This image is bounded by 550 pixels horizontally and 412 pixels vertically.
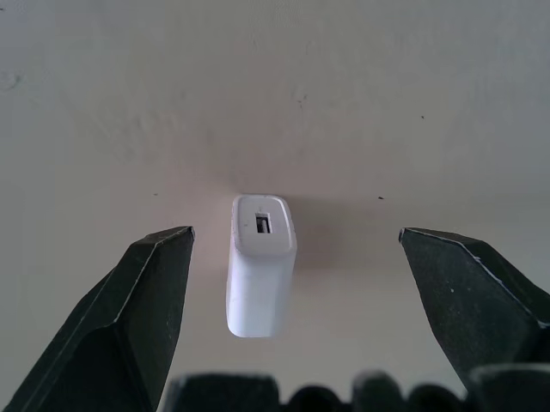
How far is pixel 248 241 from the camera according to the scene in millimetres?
110

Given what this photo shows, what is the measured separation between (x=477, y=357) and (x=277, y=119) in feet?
0.31

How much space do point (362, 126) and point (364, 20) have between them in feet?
0.12

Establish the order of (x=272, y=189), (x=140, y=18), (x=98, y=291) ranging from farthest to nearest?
(x=272, y=189) → (x=140, y=18) → (x=98, y=291)

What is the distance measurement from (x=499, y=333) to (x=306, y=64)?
0.316 ft

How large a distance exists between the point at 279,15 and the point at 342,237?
9.5 cm

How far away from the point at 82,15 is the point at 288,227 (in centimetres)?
9.2

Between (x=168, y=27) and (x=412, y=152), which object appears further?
(x=412, y=152)

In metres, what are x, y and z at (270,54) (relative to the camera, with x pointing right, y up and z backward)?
(0.000, 0.051, -0.114)

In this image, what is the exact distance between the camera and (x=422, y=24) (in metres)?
0.12

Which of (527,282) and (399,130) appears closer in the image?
(527,282)

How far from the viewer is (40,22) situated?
102 millimetres

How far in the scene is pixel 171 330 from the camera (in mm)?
82

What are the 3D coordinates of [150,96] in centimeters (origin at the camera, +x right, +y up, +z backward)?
(-4.1, 3.7, -11.6)

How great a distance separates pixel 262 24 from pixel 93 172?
8.1 cm

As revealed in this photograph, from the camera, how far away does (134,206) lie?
0.14m

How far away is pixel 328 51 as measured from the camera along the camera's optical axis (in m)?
0.12

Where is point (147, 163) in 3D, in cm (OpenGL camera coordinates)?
(-4.7, 1.6, -12.8)

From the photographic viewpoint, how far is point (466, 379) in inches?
2.96

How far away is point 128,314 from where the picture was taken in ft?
0.20

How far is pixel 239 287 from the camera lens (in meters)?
0.11

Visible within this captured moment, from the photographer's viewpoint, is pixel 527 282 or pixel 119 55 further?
pixel 119 55

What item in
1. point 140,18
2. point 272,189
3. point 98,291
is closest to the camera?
point 98,291
